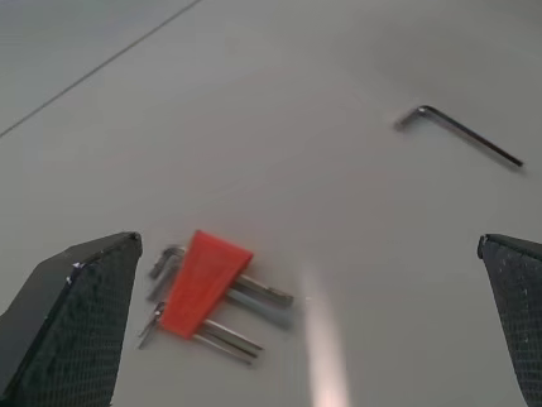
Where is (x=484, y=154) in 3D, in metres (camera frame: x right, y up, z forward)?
(0.119, 0.027, 0.279)

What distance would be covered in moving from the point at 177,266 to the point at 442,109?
182mm

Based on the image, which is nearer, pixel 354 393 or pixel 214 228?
pixel 354 393

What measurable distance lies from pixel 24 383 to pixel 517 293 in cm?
8.1

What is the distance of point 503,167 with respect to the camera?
27.5 centimetres

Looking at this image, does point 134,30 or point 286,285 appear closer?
point 286,285

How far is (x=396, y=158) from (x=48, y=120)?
200 millimetres

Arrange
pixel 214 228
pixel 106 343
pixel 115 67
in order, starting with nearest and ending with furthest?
pixel 106 343 → pixel 214 228 → pixel 115 67

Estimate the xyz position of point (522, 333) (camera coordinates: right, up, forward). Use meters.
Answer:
(0.044, -0.023, 0.088)

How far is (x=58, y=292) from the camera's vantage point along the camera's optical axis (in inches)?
2.69

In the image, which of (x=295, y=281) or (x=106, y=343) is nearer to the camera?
(x=106, y=343)

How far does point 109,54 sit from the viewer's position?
12.69 inches

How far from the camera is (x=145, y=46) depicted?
32.7cm

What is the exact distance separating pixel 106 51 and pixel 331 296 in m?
0.218

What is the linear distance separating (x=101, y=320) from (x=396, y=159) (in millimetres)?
224

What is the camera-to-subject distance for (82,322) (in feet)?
0.235

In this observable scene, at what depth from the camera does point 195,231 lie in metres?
0.238

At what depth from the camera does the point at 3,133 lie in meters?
0.283

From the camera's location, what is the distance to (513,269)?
9.2 cm

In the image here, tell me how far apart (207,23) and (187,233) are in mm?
168

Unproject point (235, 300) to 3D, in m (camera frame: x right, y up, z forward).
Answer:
(-0.016, -0.044, 0.227)

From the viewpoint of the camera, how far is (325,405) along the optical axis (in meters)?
0.201

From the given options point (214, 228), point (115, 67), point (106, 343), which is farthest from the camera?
point (115, 67)
